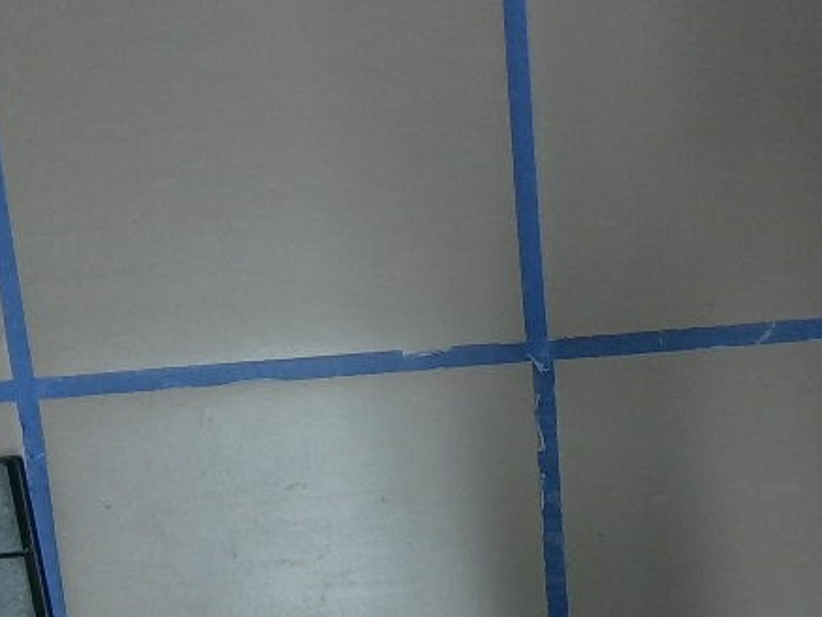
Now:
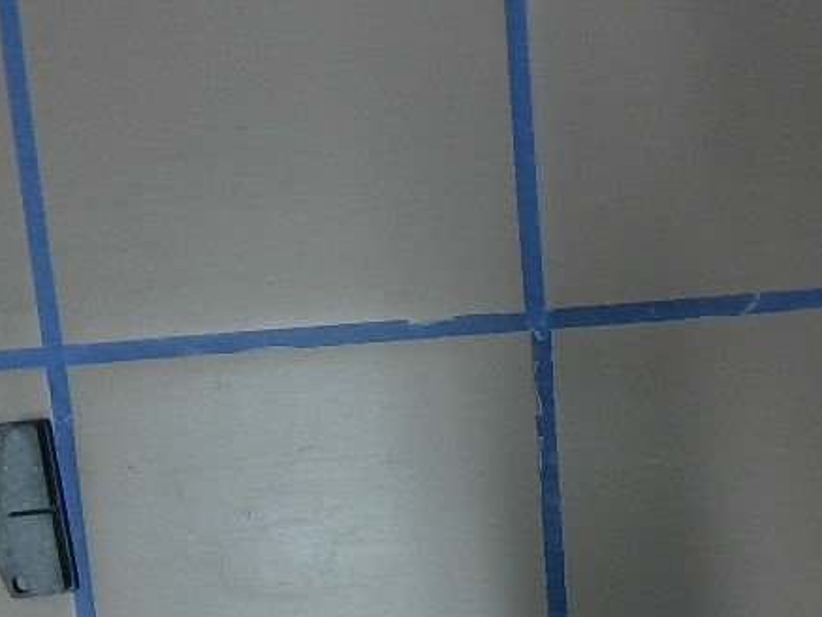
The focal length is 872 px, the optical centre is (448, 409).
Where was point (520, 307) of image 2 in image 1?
[520, 337]
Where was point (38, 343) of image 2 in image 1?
[8, 375]
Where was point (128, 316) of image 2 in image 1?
[104, 348]
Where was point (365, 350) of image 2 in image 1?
[357, 383]
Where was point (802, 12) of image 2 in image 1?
[821, 22]
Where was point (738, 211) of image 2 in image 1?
[752, 235]
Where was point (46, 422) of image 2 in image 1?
[17, 459]
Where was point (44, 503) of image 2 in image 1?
[16, 545]
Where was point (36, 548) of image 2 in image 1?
[9, 593]
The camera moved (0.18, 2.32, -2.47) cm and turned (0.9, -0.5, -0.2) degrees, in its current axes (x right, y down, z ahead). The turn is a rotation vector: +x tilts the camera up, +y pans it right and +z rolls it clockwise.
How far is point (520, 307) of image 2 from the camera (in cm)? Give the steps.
Match in image 1: (520, 337)
Lens distortion: small
With the camera's turn undone = (520, 337) rotated by (-0.9, 0.5, 0.2) degrees = (528, 351)
Parallax in y = 351 - 307 = 44 px
Pixels from centre = 351 - 409 = -58 px
Depth = (focal length * move down - pixels from centre * move ahead) / parallax = (872 * 2.32 - (-58) * (-2.47)) / 44 = (2023.04 - 143.26) / 44 = 1879.78 / 44 = 42.7 cm
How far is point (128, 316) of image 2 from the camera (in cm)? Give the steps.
Match in image 1: (104, 348)
Lens distortion: small
With the camera's turn undone = (104, 348) rotated by (-0.9, 0.5, 0.2) degrees = (113, 361)
Parallax in y = 361 - 316 = 45 px
Pixels from centre = 361 - 409 = -48 px
Depth = (focal length * move down - pixels from centre * move ahead) / parallax = (872 * 2.32 - (-48) * (-2.47)) / 45 = (2023.04 - 118.56) / 45 = 1904.48 / 45 = 42.3 cm
